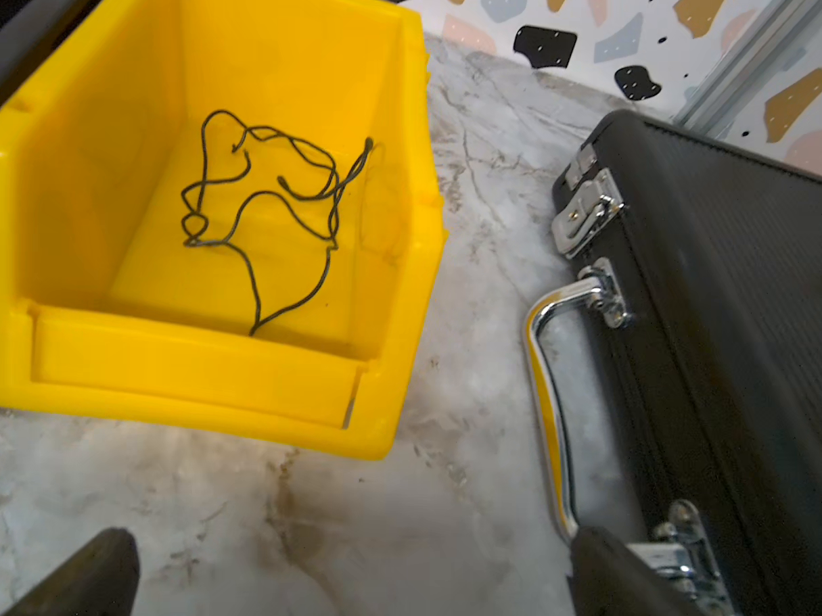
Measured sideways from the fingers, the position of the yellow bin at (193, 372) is 5 centimetres left.
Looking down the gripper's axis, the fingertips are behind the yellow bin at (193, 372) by 4 centimetres.
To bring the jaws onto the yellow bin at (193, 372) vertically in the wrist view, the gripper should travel 1 centimetre up.
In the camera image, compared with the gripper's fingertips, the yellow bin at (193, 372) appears higher.
